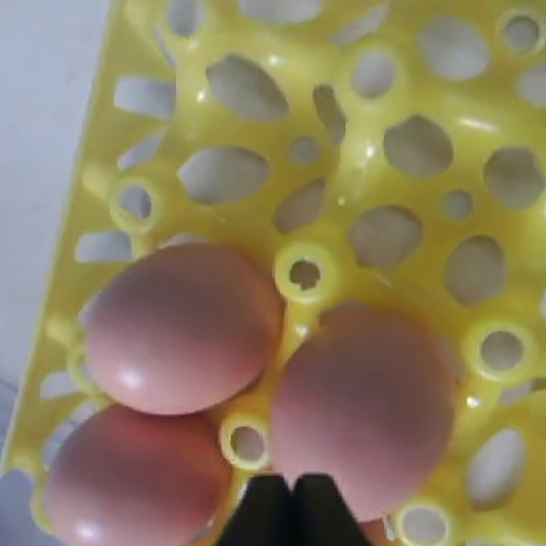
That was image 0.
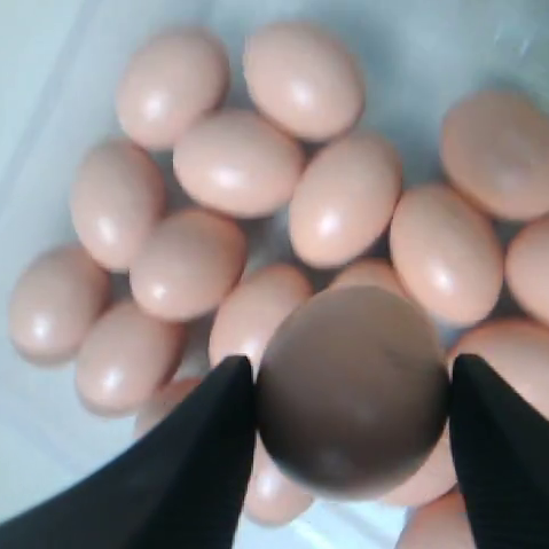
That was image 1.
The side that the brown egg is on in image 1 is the left.
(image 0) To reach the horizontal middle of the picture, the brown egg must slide right.
